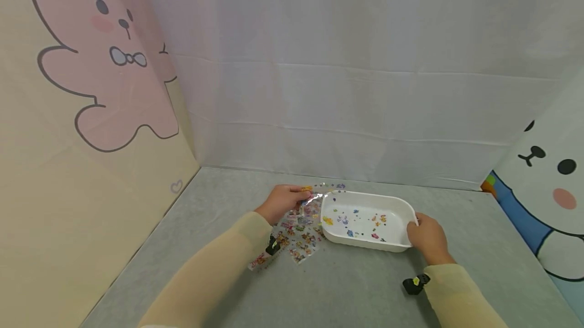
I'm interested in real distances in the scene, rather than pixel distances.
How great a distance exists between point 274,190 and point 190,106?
0.43 m

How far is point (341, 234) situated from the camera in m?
0.59

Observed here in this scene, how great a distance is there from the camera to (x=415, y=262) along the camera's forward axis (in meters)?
0.53

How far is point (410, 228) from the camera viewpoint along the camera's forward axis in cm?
51.6

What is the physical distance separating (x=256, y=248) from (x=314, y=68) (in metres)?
0.46

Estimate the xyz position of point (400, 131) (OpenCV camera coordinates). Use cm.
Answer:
(29.0, -9.7, 58.9)

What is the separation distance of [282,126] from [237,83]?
17.4cm

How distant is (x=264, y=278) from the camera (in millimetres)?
513

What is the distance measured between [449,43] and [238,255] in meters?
0.63

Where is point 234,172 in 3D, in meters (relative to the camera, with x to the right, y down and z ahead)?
(-0.218, 0.034, 0.801)

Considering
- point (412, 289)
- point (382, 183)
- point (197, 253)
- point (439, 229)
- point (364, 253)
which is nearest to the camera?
point (197, 253)

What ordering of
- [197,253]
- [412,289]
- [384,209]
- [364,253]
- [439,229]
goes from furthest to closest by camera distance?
[384,209] > [364,253] > [439,229] > [412,289] > [197,253]

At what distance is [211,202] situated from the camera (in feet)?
2.27

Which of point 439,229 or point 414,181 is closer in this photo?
point 439,229

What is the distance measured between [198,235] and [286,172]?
35.1cm

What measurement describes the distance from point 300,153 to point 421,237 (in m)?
0.41

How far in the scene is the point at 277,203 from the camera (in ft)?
1.58

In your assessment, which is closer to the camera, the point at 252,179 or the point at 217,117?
the point at 217,117

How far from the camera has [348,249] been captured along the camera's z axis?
56.0 cm

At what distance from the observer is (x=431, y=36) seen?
1.478ft

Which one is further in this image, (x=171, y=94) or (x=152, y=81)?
(x=171, y=94)

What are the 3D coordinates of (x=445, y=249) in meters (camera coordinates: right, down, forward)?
(0.325, 0.203, 0.465)

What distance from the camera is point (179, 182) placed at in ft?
2.34
